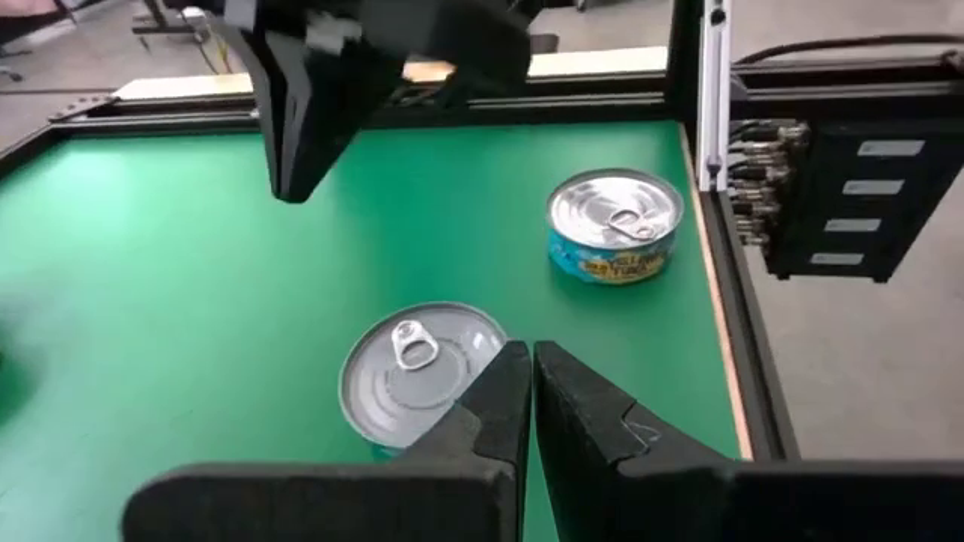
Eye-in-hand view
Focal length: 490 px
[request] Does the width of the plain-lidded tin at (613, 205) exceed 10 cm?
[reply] no
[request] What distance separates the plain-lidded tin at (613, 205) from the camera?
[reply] 12.3 in
